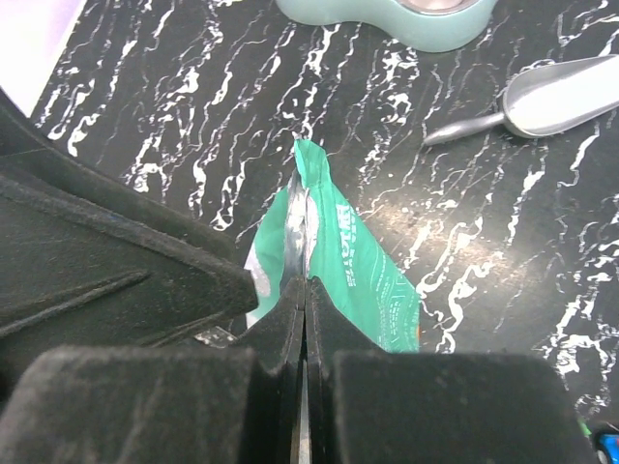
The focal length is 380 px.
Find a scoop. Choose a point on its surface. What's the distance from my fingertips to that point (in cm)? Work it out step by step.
Where the fingertips would meet: at (306, 286), depth ~ 14.9 cm
Scoop: at (551, 99), depth ~ 43.6 cm
Forward = object depth - fingertip depth = 43.6 - 14.9 = 28.7 cm
Right of the fingertips ~ 28.3 cm
Down from the fingertips ~ -17.9 cm
Straight-line distance = sqrt(forward**2 + right**2 + down**2) = sqrt(28.7**2 + 28.3**2 + (-17.9)**2) = 44.1 cm
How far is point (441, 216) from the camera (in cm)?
47.6
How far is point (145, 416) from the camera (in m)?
0.029
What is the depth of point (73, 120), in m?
0.593
